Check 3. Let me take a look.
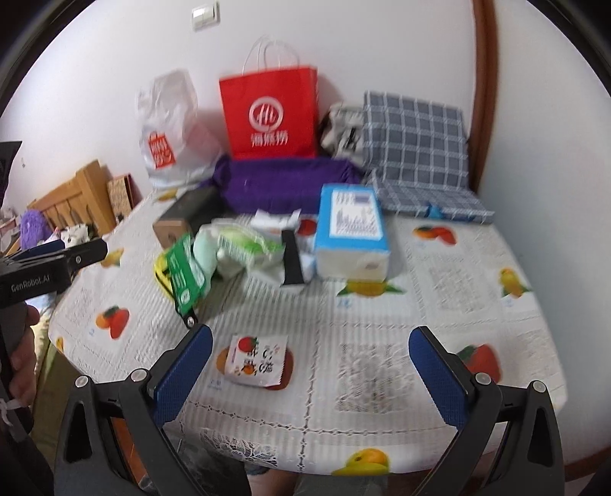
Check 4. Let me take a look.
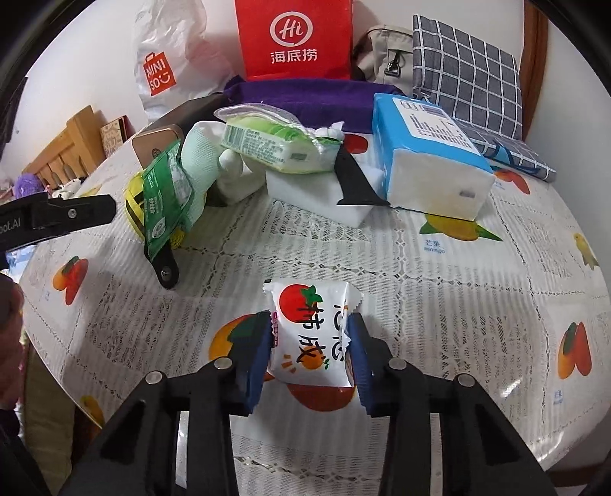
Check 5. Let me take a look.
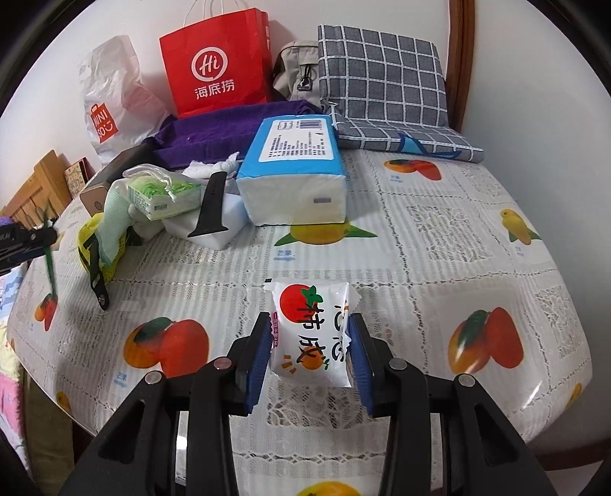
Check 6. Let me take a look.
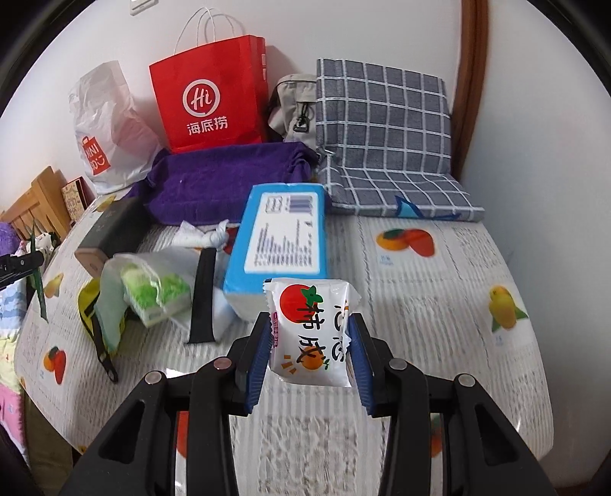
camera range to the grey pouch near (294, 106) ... 15.7 inches
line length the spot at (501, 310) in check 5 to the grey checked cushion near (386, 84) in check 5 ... 16.9 inches
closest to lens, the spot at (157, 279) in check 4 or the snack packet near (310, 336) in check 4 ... The snack packet near (310, 336) in check 4
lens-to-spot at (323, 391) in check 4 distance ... 4.1 inches
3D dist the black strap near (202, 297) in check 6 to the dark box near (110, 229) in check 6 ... 7.5 inches
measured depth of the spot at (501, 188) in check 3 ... 18.6 inches
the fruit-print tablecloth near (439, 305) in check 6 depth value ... 9.1 inches
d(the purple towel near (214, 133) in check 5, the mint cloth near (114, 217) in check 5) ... 12.4 inches
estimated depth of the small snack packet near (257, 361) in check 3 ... 8.8 inches
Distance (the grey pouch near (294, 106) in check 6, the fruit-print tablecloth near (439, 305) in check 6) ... 17.0 inches
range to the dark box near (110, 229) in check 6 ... 9.4 inches
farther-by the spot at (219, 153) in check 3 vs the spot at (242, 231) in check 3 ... 11.5 inches
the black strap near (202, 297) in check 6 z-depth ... 8.2 inches
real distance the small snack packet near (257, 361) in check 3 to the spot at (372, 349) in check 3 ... 4.8 inches
